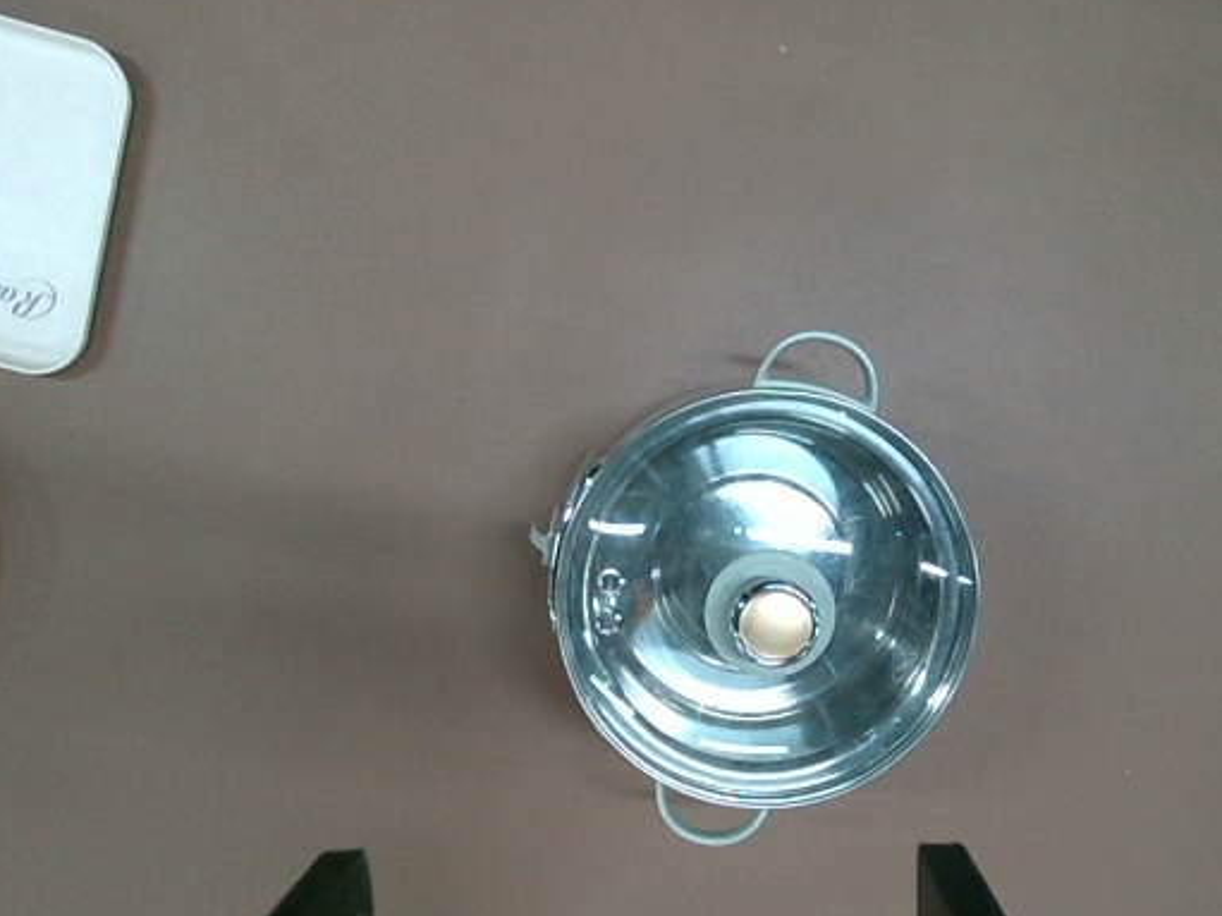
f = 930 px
[INFO] lens-to-steel pot near 761,563 distance: 48.9 cm
[INFO] width of the steel pot near 761,563 in scene: 24.5 cm
[INFO] camera depth of the plate near 34,101: 60.0 cm
